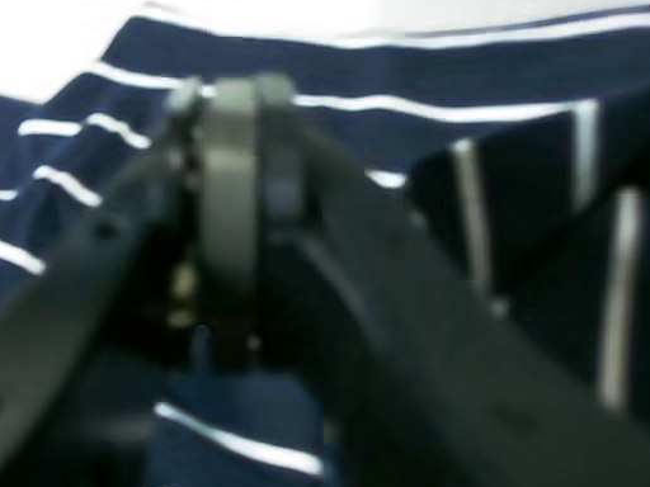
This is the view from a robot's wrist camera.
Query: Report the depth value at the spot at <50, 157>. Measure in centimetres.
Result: 23.2
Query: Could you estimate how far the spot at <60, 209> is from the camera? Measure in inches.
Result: 8.9
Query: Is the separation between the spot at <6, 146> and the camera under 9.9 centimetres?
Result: No
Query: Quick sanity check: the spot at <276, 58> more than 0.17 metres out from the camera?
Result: Yes
